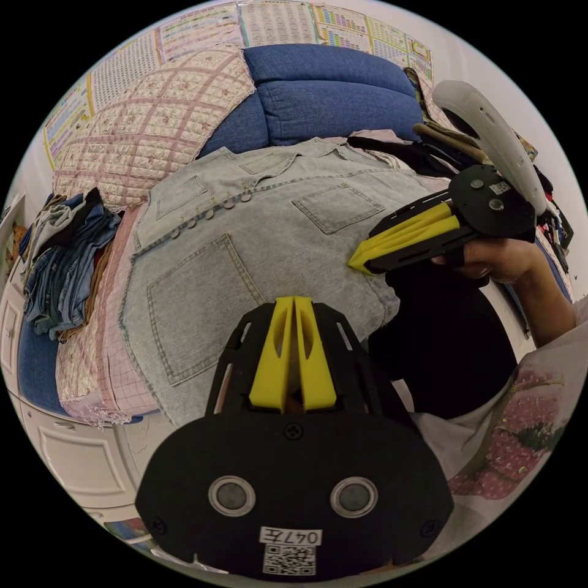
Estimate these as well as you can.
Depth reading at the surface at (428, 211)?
0.221 m
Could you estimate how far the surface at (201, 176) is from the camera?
0.634 m
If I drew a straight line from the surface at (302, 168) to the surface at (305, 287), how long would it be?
0.547 m
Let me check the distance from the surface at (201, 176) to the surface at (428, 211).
0.923 m
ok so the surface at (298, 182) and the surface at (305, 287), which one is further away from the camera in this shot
the surface at (298, 182)
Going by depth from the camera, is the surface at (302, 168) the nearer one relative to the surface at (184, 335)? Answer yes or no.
no
